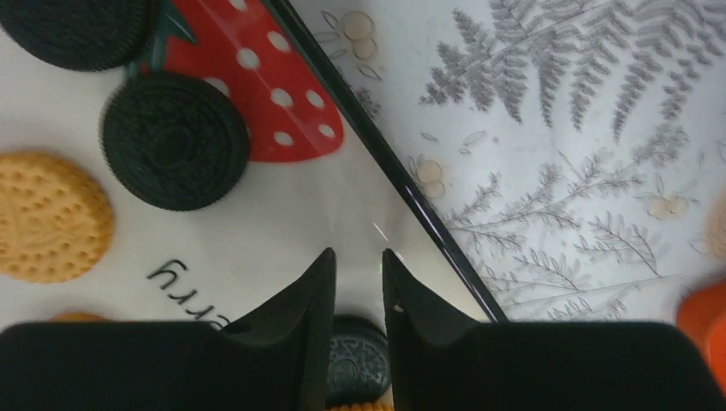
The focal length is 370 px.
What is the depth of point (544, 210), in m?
0.157
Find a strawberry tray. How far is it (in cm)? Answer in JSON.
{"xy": [195, 265], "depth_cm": 15.1}
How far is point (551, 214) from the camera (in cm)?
15.8
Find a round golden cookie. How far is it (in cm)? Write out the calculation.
Position in the image: (56, 213)
Endpoints: (56, 157), (56, 282)
Size in the image = 282 - 157 = 125 px
True size ≈ 4.6 cm
Distance from the camera = focal length · true size / size in the image = 370 · 4.6 / 125 = 13.6 cm
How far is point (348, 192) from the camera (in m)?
0.146
